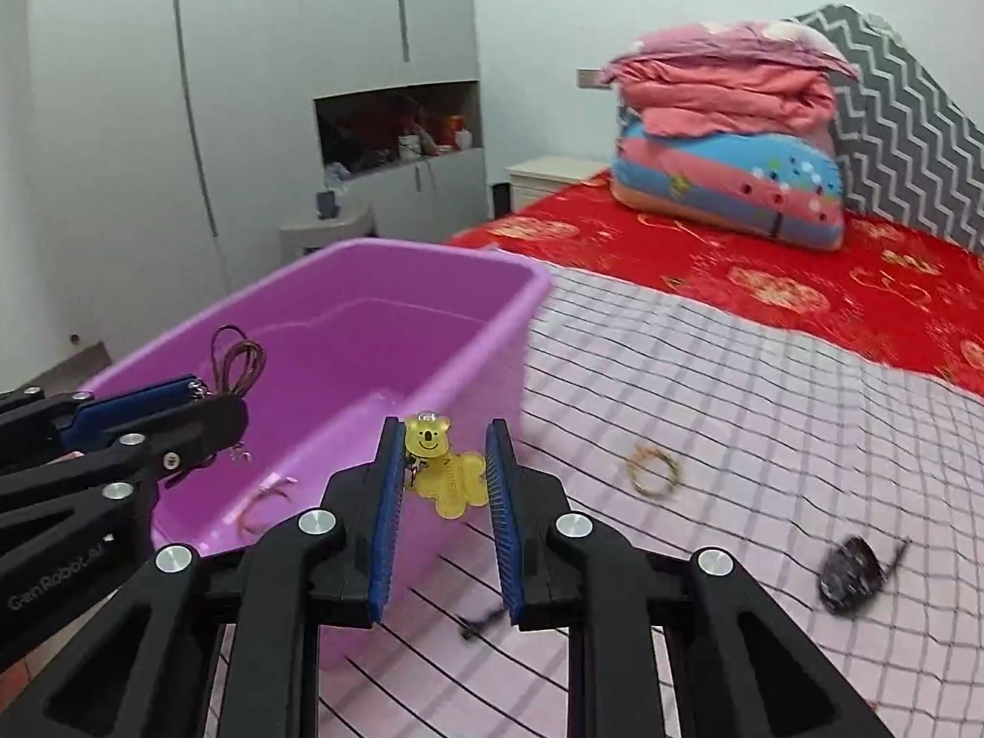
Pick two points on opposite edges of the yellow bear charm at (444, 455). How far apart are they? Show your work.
Physical size: about 2.7 cm
Edges: (442, 417), (450, 519)
Size in pixels = sqrt((450 - 442)^2 + (519 - 417)^2) = 102 px
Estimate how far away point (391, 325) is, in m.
0.512
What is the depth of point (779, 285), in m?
0.737
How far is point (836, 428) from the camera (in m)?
0.403
